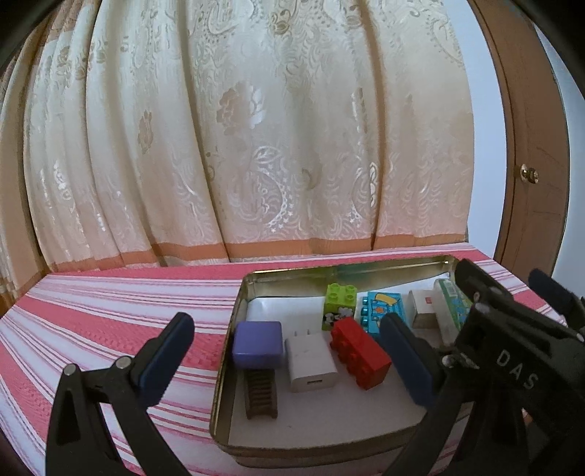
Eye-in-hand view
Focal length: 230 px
depth separation the brown comb located at (x=260, y=392) to the purple block located at (x=258, y=342) (centimeters): 2.2
depth separation the white charger located at (x=311, y=363) to the green brick located at (x=341, y=302) (centimeters): 4.4
depth separation the shallow metal tin located at (x=234, y=330) to the cream curtain located at (x=238, y=147) (centimeters): 14.2
depth separation the red brick located at (x=360, y=353) to the spot at (x=270, y=79) (centimeters): 11.0
real distance the purple block located at (x=258, y=342) to the green brick located at (x=341, y=302) (centimeters): 8.8
dist the red brick located at (x=360, y=353) to the shallow metal tin located at (x=234, y=330) (centimeters): 10.5
